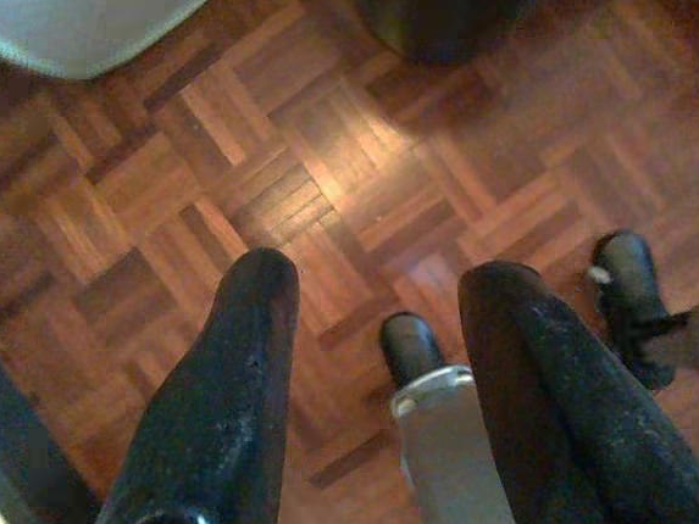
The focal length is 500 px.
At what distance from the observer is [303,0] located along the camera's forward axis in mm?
686

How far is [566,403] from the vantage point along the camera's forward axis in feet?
0.206

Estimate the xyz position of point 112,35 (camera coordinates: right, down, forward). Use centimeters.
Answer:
(-30.5, -29.2, 62.7)

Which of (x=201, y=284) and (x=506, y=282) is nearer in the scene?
(x=506, y=282)

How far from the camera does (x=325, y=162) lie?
694 mm

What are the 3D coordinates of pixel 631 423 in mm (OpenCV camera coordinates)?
(33, 19, 59)

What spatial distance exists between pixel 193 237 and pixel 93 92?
0.851ft

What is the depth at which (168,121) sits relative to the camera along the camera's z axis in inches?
27.87

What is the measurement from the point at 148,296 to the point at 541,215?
0.568 meters

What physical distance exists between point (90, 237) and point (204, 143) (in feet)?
0.720

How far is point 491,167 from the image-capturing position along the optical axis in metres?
0.671

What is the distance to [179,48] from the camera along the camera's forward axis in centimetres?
70.1

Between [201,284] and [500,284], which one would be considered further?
[201,284]

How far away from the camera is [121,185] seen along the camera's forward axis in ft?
2.352

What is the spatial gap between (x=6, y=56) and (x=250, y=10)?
1.021 ft

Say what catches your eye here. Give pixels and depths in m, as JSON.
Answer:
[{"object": "brown parquet wood floor", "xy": [353, 168], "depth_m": 0.691}]

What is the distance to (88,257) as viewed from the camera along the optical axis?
2.382 feet

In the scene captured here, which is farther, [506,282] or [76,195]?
[76,195]
